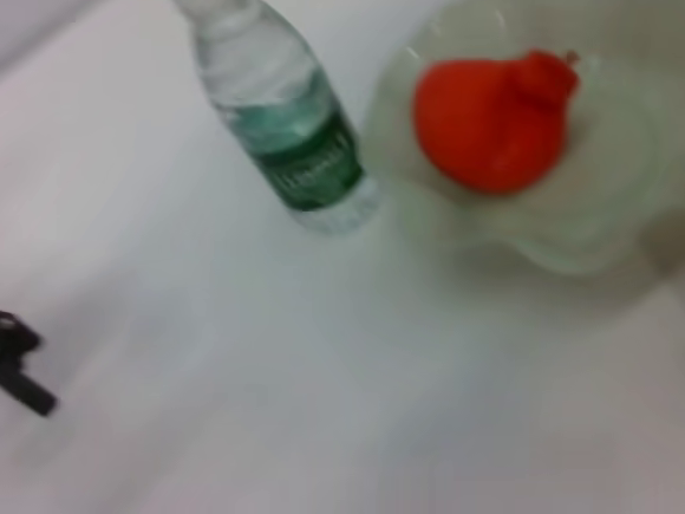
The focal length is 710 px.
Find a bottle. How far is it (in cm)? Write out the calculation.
Position in the image: (266, 83)
Edge pixels: (222, 118), (315, 58)
Size in pixels = sqrt((315 - 222)**2 + (118 - 58)**2) = 111 px
Actual size ~ 5.5 cm
Depth = focal length * actual size / size in pixels = 710 * 5.5 / 111 = 35.2 cm
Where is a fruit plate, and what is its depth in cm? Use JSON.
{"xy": [659, 24], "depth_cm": 40.1}
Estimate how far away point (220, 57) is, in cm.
33.7
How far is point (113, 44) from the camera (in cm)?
67.3
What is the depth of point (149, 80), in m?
0.612
